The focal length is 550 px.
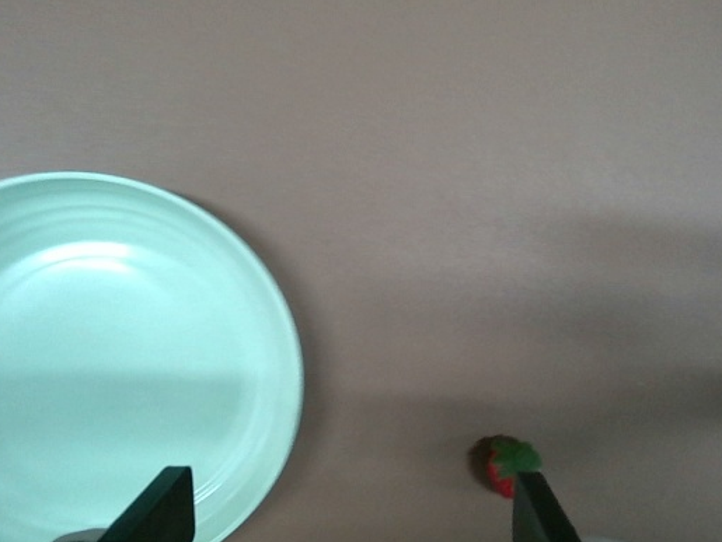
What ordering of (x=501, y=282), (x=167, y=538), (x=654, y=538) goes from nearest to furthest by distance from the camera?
(x=167, y=538)
(x=501, y=282)
(x=654, y=538)

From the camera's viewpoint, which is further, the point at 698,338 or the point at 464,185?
the point at 698,338

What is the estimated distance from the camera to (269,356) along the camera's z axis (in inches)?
10.83

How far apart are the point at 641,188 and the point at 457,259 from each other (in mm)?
119

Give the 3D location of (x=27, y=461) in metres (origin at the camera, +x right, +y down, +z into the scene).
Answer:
(-0.166, 0.095, 0.273)

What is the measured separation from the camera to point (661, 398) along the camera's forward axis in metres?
0.32

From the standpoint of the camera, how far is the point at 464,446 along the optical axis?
30.6cm

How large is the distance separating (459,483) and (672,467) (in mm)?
139

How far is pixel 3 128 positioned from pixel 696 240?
380 mm

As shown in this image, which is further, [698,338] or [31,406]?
[698,338]

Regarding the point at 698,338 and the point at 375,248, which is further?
the point at 698,338

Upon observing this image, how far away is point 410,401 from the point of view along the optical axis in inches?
11.82

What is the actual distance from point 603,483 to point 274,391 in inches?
8.22

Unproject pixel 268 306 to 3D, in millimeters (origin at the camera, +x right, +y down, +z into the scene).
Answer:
(-45, 17, 268)

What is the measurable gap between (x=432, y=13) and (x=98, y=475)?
29.6 centimetres

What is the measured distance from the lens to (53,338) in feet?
0.90

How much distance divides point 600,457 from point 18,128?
0.36 m

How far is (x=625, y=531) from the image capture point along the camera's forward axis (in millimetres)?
322

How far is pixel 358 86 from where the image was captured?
0.948 ft

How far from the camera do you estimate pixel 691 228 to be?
31.8cm

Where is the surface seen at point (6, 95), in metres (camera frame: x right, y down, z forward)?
(-0.168, -0.083, 0.270)

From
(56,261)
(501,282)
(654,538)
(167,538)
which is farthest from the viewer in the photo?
(654,538)

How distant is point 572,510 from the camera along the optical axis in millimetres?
316
